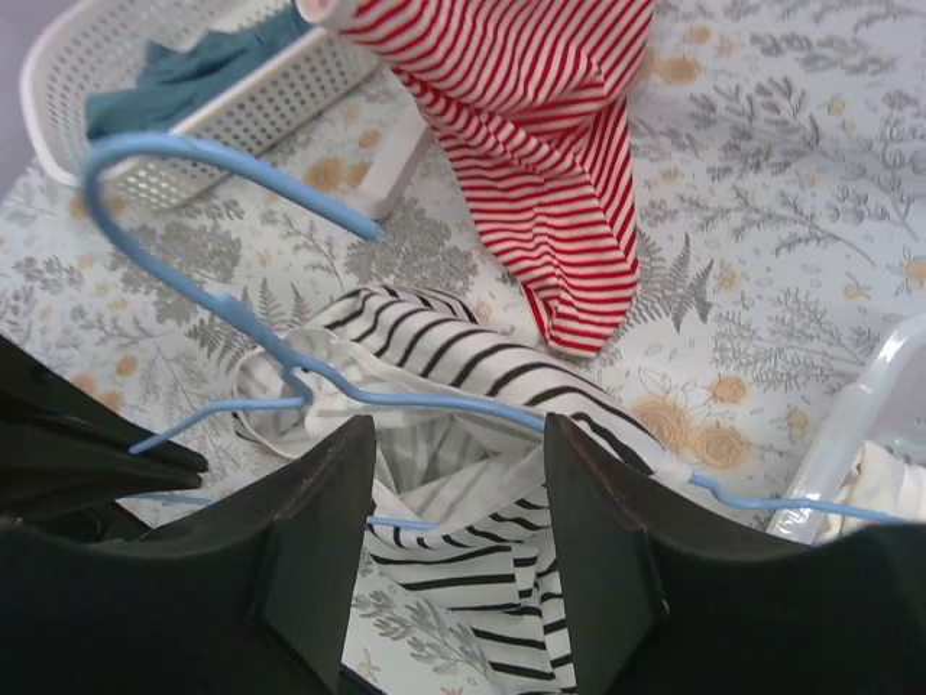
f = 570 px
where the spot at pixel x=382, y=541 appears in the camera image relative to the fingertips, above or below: below
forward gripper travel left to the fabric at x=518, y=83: 0.282 meters
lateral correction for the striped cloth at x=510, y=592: right 0.029 meters
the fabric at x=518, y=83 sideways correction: right 0.035 meters
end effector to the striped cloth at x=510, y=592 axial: 0.026 meters
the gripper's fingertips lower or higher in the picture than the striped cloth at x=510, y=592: higher
